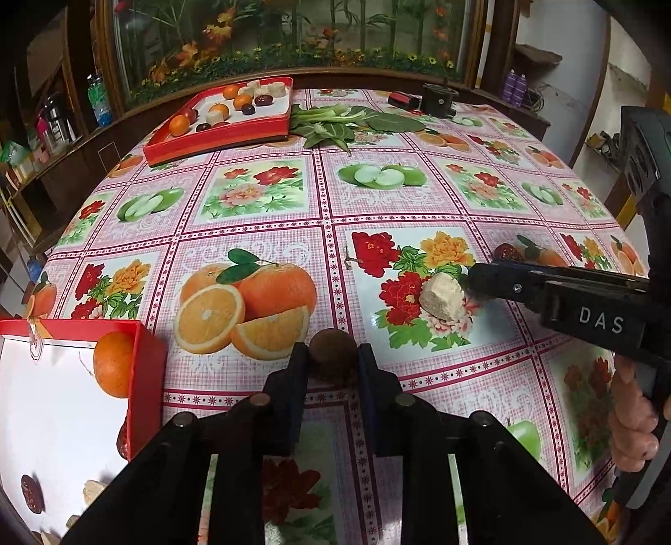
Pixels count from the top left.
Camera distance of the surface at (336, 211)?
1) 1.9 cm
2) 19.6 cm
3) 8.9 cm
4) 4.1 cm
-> 2
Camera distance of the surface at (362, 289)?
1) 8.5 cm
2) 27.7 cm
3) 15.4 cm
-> 3
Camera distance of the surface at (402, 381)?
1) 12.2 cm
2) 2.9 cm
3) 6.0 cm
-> 1
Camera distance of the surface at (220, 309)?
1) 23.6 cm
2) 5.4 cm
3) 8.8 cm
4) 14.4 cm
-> 4
